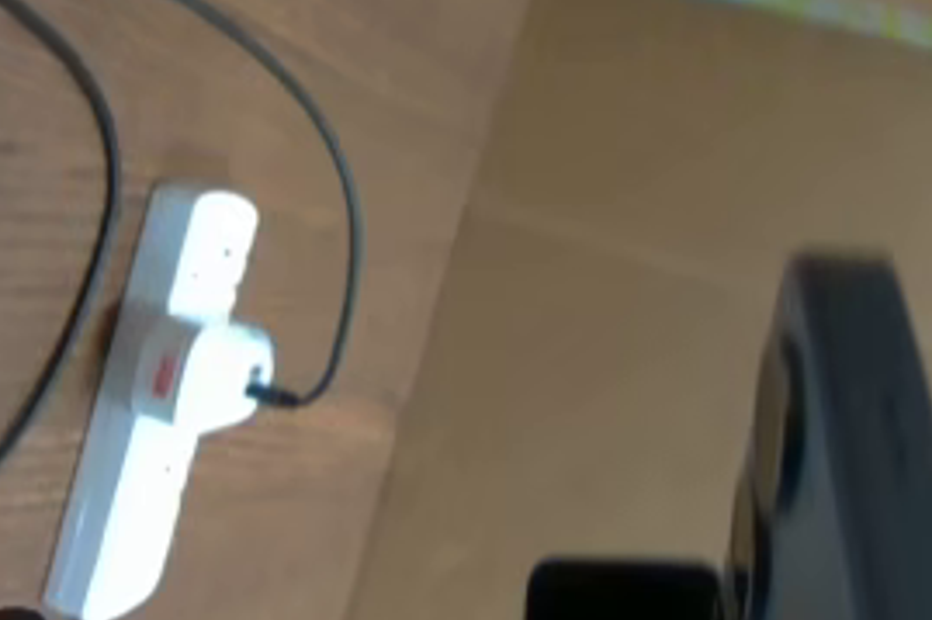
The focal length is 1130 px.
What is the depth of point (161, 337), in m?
0.490
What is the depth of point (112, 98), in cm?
46.4
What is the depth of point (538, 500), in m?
0.876
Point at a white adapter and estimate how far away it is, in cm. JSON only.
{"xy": [188, 358], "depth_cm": 48.4}
